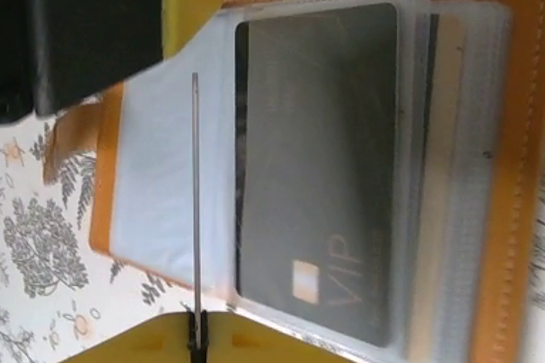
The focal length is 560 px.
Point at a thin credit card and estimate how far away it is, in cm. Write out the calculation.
Pixel: (318, 74)
Edges: (312, 321), (317, 13)
Size in the image = √((317 − 312)² + (321 − 13)²) = 308 px
Real size ≈ 8.5 cm
Distance = focal length × real size ÷ size in the image = 560 × 8.5 ÷ 308 = 15.5 cm
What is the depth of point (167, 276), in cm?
20.7
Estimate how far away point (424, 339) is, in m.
0.141
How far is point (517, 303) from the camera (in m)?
0.132
